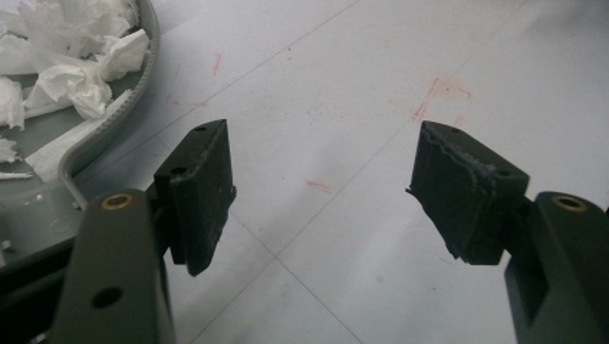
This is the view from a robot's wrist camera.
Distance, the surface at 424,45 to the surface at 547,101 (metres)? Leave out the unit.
0.086
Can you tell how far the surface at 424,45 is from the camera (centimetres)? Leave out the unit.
21.4
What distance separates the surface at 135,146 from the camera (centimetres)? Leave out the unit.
16.0
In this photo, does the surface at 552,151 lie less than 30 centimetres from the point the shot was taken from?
yes
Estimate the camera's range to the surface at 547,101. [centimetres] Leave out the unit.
19.8
